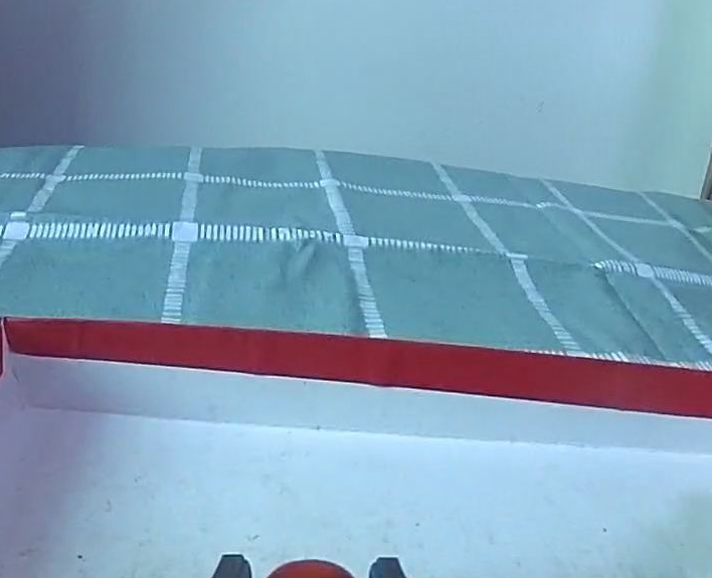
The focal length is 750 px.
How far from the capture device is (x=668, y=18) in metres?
0.923

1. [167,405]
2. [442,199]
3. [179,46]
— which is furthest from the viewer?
[179,46]

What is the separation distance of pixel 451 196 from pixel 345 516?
32.4cm

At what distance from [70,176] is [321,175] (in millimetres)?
165

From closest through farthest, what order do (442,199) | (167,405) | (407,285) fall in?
(167,405)
(407,285)
(442,199)

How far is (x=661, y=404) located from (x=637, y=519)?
0.049 meters

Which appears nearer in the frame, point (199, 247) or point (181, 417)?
point (181, 417)

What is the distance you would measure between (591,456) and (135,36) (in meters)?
0.968

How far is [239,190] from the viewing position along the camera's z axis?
0.461 metres

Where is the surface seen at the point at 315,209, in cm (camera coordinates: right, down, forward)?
(-2.4, -4.7, 44.5)

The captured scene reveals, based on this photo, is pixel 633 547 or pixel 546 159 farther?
pixel 546 159

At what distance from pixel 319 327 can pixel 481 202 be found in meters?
0.220

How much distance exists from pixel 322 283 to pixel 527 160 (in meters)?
0.754

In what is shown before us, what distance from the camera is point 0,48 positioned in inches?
40.95

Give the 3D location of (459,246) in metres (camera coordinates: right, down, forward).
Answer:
(0.058, -0.024, 0.420)

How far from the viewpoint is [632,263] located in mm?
442

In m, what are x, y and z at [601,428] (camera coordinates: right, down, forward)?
(0.090, 0.049, 0.259)

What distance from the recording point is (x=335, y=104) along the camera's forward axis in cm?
104.1

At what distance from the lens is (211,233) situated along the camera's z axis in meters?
0.391

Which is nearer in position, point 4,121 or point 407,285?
point 407,285

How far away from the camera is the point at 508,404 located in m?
0.254

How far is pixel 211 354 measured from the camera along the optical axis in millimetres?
243

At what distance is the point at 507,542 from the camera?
8.47 inches
